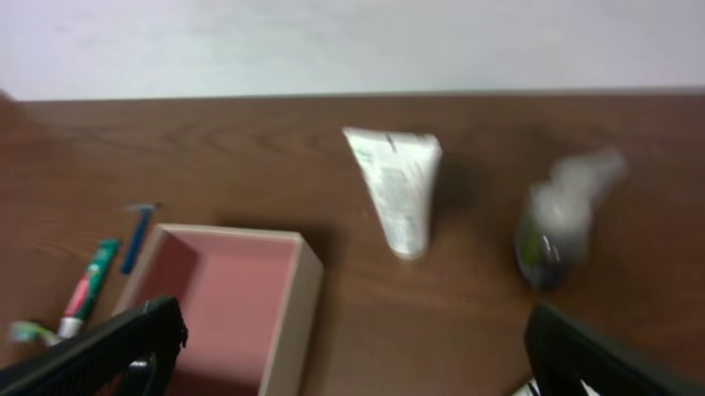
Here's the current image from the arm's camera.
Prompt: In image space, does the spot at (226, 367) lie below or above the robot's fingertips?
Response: In the image, the spot at (226, 367) is below the robot's fingertips.

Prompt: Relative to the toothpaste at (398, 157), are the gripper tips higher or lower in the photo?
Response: In the photo, the gripper tips appear lower than the toothpaste at (398, 157).

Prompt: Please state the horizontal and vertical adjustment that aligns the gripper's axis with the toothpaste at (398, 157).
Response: Go 3.9 centimeters right and 2.2 centimeters down.

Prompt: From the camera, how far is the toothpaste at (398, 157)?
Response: Depth: 29.3 centimeters.

